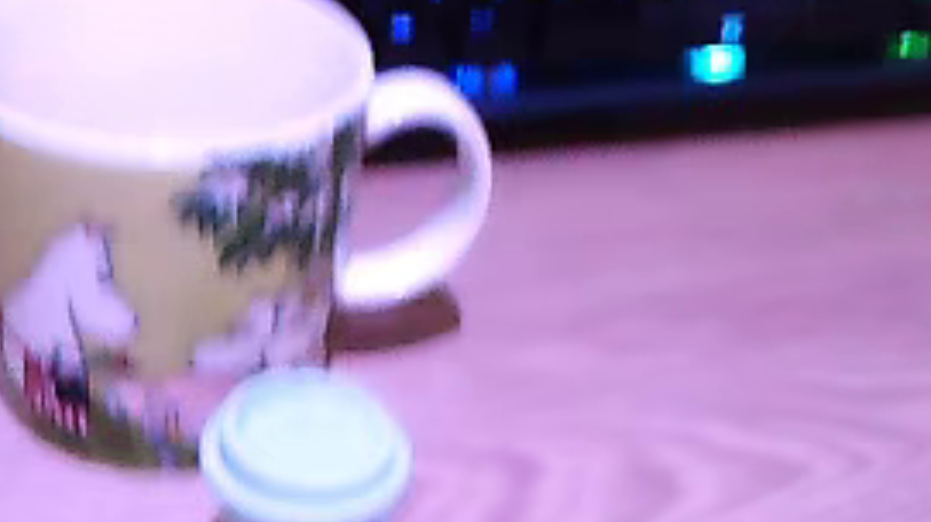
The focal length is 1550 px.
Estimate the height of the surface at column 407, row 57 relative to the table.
31 mm

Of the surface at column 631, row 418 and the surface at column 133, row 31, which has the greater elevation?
the surface at column 133, row 31

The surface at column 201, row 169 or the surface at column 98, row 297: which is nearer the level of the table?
the surface at column 98, row 297

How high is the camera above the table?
211 mm

